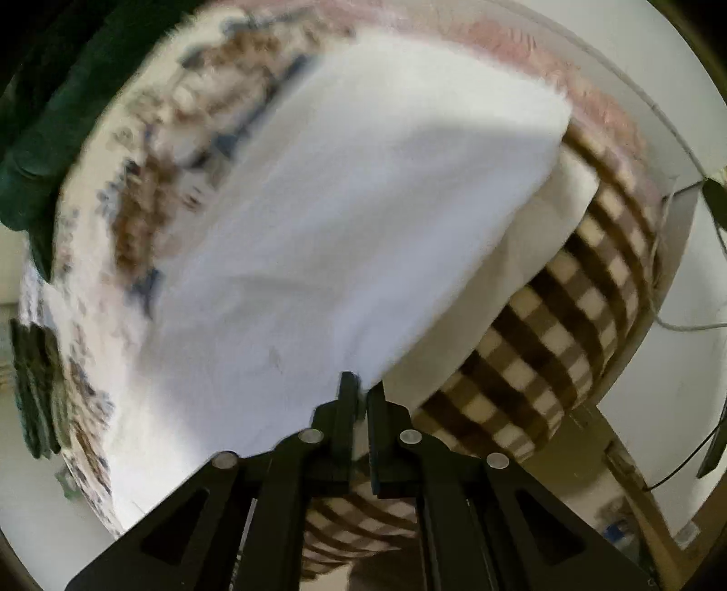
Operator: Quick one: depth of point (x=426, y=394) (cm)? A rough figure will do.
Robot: 15
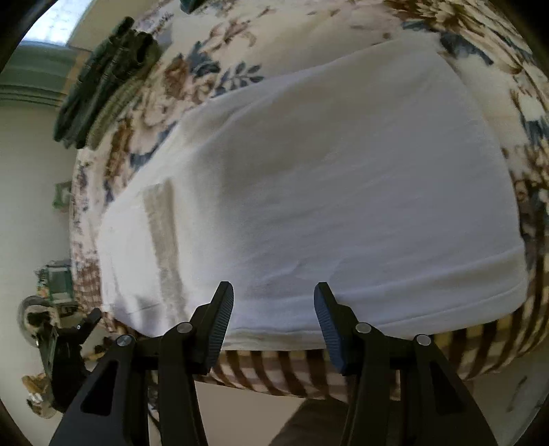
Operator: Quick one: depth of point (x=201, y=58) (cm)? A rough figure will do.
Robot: 26
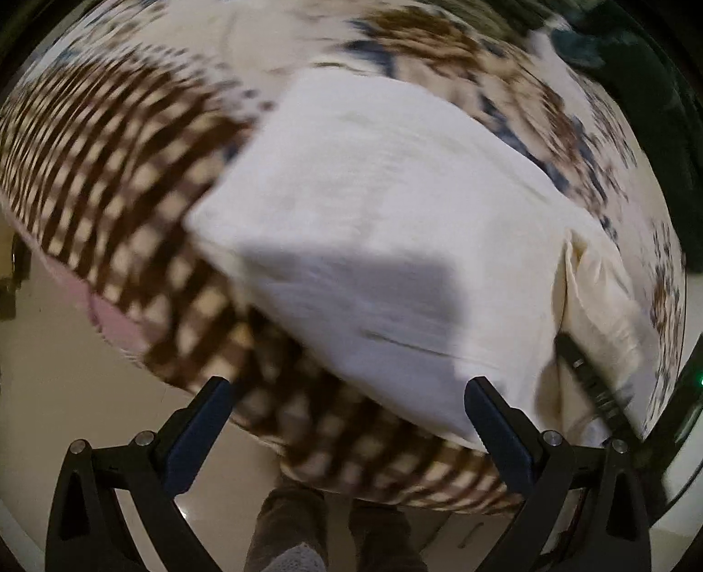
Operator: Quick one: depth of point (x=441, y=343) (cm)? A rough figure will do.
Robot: 17
